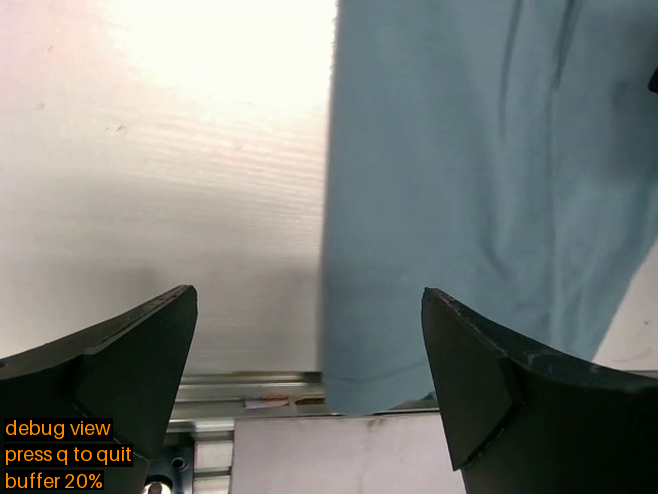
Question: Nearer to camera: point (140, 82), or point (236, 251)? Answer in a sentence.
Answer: The nearer to the camera, of point (140, 82) and point (236, 251), is point (140, 82).

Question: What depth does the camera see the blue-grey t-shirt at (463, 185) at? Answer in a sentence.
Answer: The scene depth at the blue-grey t-shirt at (463, 185) is 0.239 m.

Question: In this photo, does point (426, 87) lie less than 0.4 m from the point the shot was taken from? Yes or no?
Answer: Yes

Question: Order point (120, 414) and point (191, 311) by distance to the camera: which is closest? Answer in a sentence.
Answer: Comparing point (120, 414) with point (191, 311), the nearer to the camera is point (120, 414).

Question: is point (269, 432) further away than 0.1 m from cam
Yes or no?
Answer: Yes

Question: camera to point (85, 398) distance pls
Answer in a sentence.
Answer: The picture puts point (85, 398) at a depth of 0.082 m.

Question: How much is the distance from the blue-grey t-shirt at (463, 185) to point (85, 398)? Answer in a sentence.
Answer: The direct distance between the blue-grey t-shirt at (463, 185) and point (85, 398) works out to 0.216 m.

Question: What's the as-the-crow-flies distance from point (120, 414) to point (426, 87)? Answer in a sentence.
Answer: The actual distance between point (120, 414) and point (426, 87) is close to 0.203 m.

